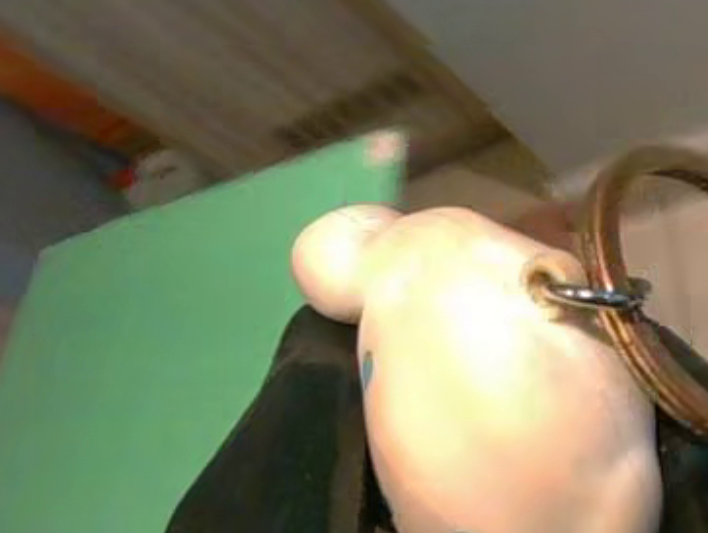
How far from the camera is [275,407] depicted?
7.2 cm

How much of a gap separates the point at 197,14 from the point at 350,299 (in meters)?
0.97

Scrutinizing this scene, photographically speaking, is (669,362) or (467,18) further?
(467,18)

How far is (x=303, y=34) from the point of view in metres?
1.00

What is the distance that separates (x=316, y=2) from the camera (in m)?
0.95

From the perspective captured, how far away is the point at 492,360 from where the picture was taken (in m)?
0.06

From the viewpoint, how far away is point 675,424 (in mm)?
66

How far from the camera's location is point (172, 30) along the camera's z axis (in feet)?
3.31

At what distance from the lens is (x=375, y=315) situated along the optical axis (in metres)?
0.07

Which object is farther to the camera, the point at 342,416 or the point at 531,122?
the point at 531,122

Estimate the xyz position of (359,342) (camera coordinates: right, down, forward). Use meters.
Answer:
(0.001, 0.007, 0.076)

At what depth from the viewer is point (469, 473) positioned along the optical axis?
2.44 inches

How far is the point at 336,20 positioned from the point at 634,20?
36.6cm

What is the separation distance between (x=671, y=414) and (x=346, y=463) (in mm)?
28

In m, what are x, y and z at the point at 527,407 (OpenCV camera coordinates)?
(0.014, 0.011, 0.061)

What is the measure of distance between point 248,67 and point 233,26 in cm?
7.4

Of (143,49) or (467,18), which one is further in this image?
(143,49)
